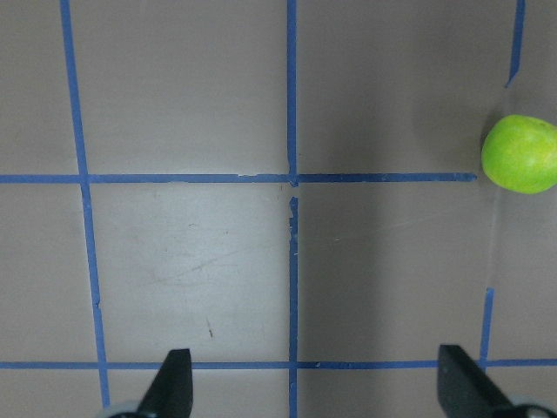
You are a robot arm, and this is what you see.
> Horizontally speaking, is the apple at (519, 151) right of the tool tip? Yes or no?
yes
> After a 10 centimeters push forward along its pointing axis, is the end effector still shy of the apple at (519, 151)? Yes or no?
yes
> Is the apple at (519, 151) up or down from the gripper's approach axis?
up
